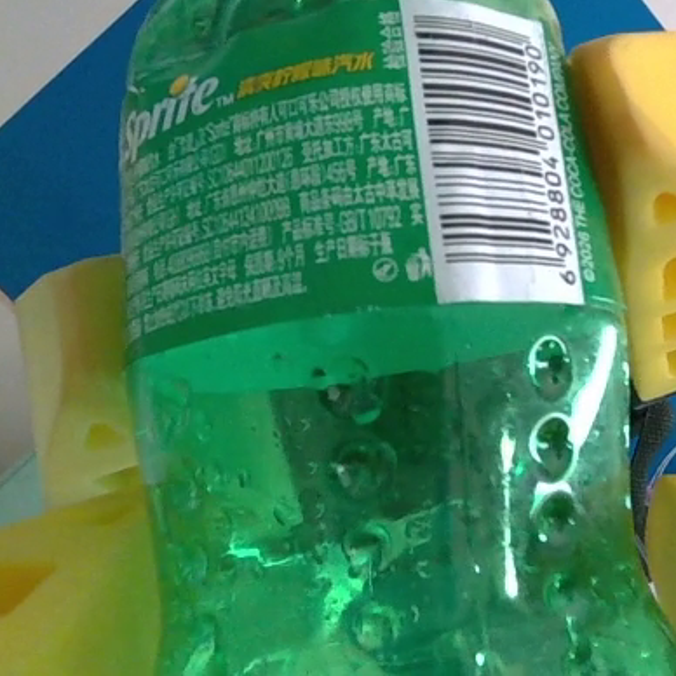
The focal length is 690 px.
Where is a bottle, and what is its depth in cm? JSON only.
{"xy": [378, 370], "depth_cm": 6.2}
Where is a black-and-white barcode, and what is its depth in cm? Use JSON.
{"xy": [486, 117], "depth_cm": 6.8}
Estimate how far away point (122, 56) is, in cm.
60.1
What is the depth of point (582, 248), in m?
0.07
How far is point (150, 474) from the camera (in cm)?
7.1
